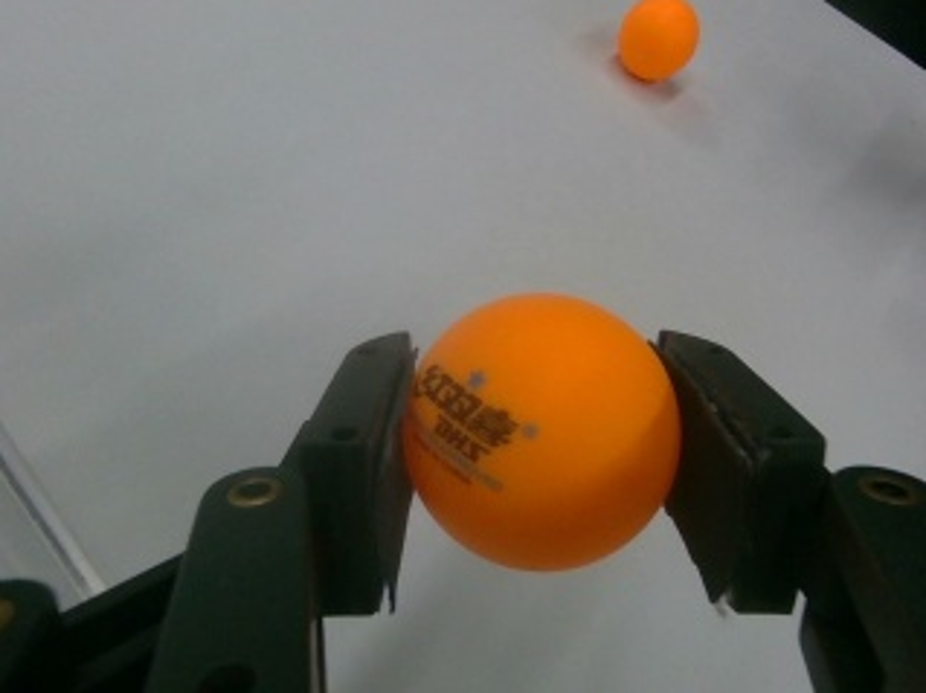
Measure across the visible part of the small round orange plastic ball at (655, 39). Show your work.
Physical size ≈ 3.8 cm
Endpoints: (619, 39), (698, 39)
Size in pixels = 698 − 619 = 79 px
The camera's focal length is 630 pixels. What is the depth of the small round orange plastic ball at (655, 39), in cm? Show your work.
Depth = focal length × physical size ÷ size in pixels = 630 × 3.8 ÷ 79 = 30.3 cm
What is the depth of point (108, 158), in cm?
20.4
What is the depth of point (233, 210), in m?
0.208
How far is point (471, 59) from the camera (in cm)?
29.4
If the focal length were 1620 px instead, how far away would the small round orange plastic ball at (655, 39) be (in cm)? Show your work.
Depth = focal length × physical size ÷ size in pixels = 1620 × 3.8 ÷ 79 = 77.9 cm
